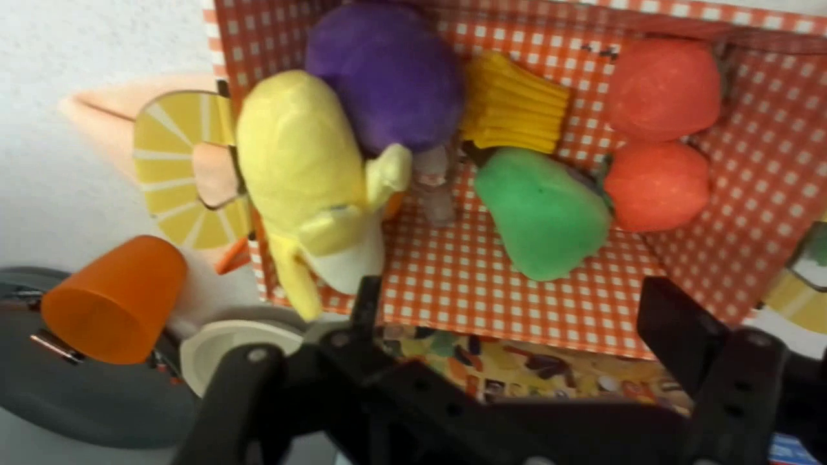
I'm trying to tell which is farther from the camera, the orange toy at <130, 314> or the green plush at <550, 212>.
the orange toy
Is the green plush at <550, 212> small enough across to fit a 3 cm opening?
nope
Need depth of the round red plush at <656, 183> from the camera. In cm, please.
25.0 cm
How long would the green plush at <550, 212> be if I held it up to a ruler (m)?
0.078 m
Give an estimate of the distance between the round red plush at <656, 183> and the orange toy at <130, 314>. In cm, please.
34.3 cm
